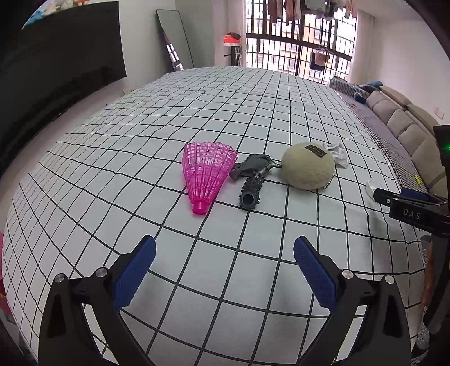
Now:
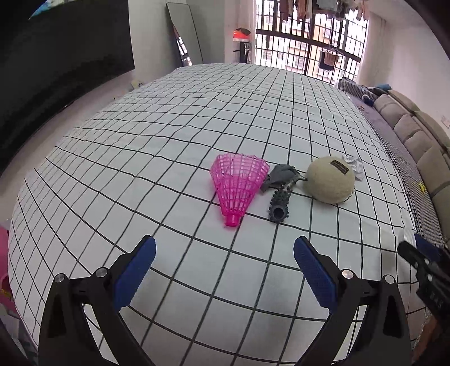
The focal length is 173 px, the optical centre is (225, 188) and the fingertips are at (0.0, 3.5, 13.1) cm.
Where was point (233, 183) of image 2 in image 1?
[199, 170]
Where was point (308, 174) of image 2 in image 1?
[282, 162]
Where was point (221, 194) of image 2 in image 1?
[189, 183]
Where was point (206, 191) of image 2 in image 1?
[178, 182]
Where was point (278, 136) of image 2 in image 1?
[257, 129]
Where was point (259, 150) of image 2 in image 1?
[235, 143]
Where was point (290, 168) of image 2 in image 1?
[263, 157]
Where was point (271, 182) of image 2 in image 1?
[242, 170]
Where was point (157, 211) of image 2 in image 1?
[131, 202]
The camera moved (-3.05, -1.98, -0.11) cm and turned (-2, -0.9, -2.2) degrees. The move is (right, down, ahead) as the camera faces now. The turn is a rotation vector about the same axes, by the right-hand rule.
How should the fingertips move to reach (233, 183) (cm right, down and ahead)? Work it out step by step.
Same point in image 1: (199, 170)
Lens distortion: small
With the camera's turn undone = (199, 170) rotated by (2, 0.9, 2.2) degrees = (202, 163)
Shift in x = 202 − 233 = -31 px
Pixels from centre = 202 − 225 = -23 px
Depth = (focal length × move right − pixels from centre × move ahead) / shift = (173 × (-3.05) − (-23) × (-0.11)) / (-31) = (-527.65 − 2.53) / (-31) = -530.18 / (-31) = 17.1 cm
Right of the camera = (x − centre x) × depth / focal length = (233 − 225) × 17.1 / 173 = 0.8 cm
Down from the camera = (y − centre y) × depth / focal length = (183 − 188) × 17.1 / 173 = -0.5 cm
Offset = (right, down, depth) − fingertips = (0.8, -0.5, 17.1) − (0.0, 3.5, 13.1) = (0.8, -4.0, 4.0) cm
Between the fingers? no
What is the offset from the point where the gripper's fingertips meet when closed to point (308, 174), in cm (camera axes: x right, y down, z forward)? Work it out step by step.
Same point in image 1: (282, 162)
Lens distortion: too large to triangulate
Depth ≈ 19.1 cm
Right of the camera ≈ 9.9 cm
Down from the camera ≈ -1.7 cm
Offset = (right, down, depth) − fingertips = (9.9, -1.7, 19.1) − (0.0, 3.5, 13.1) = (9.9, -5.2, 6.0) cm
Between the fingers? no
